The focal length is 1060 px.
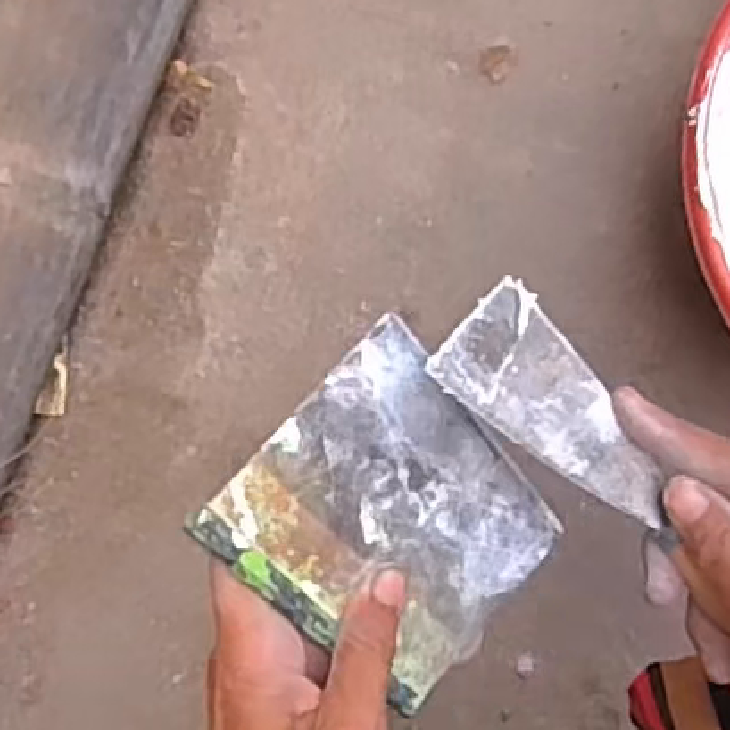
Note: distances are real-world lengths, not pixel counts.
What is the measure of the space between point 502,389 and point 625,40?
297mm

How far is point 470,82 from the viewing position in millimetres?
552

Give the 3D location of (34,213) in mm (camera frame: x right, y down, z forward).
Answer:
(-140, -64, 492)

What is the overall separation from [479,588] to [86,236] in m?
0.26

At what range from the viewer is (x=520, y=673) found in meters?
0.53

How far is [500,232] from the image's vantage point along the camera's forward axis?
54.2 centimetres

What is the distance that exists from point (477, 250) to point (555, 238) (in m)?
0.04

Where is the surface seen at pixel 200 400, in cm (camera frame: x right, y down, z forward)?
(-8.0, 1.9, 55.0)

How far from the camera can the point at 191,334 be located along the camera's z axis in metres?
0.55

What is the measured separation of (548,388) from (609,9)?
30.1cm

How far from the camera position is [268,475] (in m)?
0.33

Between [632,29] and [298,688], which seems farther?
[632,29]

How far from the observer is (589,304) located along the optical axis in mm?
534

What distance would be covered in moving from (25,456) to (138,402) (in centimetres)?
6.1

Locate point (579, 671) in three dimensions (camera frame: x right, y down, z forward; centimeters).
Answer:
(11.0, 15.8, 52.7)

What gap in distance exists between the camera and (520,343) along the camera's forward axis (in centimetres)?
32.7

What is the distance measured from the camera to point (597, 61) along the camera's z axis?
0.55m

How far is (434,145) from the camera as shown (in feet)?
1.81

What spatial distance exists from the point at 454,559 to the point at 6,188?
25.8 cm
